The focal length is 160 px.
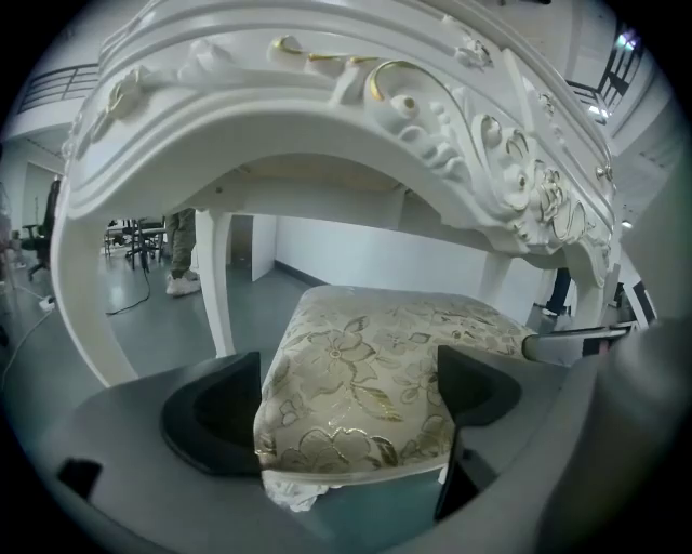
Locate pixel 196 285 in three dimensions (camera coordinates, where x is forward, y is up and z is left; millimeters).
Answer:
(1065, -91, 1255)

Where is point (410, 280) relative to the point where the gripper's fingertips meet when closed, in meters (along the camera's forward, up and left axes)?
(0.810, 0.014, -0.356)

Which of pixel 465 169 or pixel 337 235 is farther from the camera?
pixel 337 235

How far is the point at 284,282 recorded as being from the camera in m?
1.51

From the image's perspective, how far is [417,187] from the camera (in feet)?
0.23

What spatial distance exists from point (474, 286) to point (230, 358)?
0.94m

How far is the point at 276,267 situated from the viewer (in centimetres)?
192.4

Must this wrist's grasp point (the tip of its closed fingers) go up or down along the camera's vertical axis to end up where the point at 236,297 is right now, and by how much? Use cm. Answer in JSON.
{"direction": "down", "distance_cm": 11.4}

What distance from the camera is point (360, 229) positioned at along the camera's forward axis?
112.2 cm

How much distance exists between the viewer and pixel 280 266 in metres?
1.87

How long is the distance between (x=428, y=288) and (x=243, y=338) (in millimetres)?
995

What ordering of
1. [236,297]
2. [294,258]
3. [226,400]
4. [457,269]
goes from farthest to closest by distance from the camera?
[294,258]
[236,297]
[457,269]
[226,400]

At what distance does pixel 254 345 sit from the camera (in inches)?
25.89

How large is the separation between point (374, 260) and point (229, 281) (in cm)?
126.9

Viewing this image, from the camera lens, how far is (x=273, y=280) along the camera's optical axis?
1505 millimetres

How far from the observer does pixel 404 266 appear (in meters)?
0.93

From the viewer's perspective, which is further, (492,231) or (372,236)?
(372,236)

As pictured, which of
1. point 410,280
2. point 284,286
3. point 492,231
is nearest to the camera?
point 492,231

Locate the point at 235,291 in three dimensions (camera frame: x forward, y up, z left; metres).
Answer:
(1.132, -0.137, 0.885)

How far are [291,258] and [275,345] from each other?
3.904ft

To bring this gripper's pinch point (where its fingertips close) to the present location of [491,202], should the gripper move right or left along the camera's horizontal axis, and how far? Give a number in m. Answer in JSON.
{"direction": "right", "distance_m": 0.069}

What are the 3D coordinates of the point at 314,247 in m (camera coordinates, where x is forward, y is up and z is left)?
(1.464, 0.247, 0.310)

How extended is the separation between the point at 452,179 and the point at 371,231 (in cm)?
103.8

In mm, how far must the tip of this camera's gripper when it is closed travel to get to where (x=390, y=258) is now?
930

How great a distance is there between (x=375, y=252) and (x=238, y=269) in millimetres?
1499

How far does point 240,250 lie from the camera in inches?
70.04

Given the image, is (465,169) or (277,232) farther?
(277,232)
